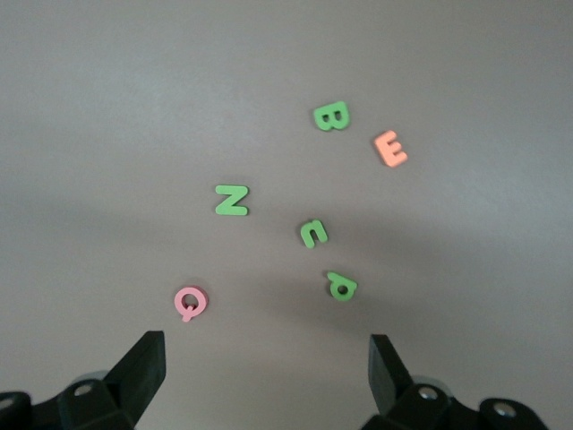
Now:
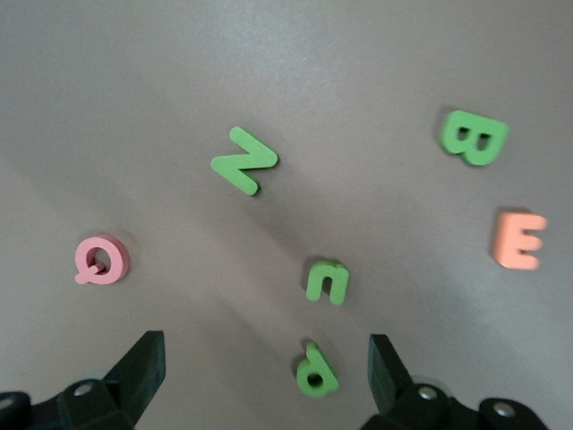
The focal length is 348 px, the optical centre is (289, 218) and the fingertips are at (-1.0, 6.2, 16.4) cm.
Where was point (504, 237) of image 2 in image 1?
[381, 152]
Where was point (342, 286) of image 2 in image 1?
[321, 229]
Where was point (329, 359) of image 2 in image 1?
[343, 273]
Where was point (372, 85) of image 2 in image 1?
[269, 123]
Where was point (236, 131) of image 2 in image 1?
[218, 187]
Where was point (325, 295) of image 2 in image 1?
[316, 240]
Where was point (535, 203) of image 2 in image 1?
[385, 126]
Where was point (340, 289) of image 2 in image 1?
[322, 232]
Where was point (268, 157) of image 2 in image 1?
[242, 190]
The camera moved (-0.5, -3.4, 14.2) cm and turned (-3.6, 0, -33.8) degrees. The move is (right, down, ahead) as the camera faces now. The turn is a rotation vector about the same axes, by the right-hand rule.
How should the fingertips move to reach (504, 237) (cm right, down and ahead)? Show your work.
In image 1: (381, 152)
Lens distortion: small
With the camera's turn undone = (381, 152) rotated by (3.6, 0, 33.8) degrees = (409, 194)
Disparity in x = 409 - 504 = -95 px
Pixels from centre = 409 - 289 = 120 px
Depth = (focal length · move right - pixels from centre · move ahead) / disparity = (348 · (-0.5) - 120 · 14.2) / (-95) = (-174 - 1704) / (-95) = -1878 / (-95) = 19.8 cm
Right of the camera = (x - centre x) · depth / focal length = (504 - 289) · 19.8 / 348 = 12.2 cm
Down from the camera = (y - centre y) · depth / focal length = (237 - 218) · 19.8 / 348 = 1.1 cm
Offset = (right, down, depth) - fingertips = (12.2, 1.1, 19.8) - (-1.0, 6.2, 16.4) = (13.2, -5.1, 3.4) cm
Is that point where the fingertips would close? no
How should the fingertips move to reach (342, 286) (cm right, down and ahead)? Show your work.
In image 1: (321, 229)
Lens distortion: small
With the camera's turn undone = (321, 229) rotated by (3.6, 0, 33.8) degrees = (316, 224)
Disparity in y = 224 - 286 = -62 px
Pixels from centre = 224 - 218 = 6 px
Depth = (focal length · move down - pixels from centre · move ahead) / disparity = (348 · (-3.4) - 6 · 14.2) / (-62) = (-1183.2 - 85.2) / (-62) = -1268.4 / (-62) = 20.5 cm
Right of the camera = (x - centre x) · depth / focal length = (342 - 289) · 20.5 / 348 = 3.1 cm
Down from the camera = (y - centre y) · depth / focal length = (286 - 218) · 20.5 / 348 = 4.0 cm
Offset = (right, down, depth) - fingertips = (3.1, 4.0, 20.5) - (-1.0, 6.2, 16.4) = (4.1, -2.2, 4.1) cm
Is that point where the fingertips would close? no
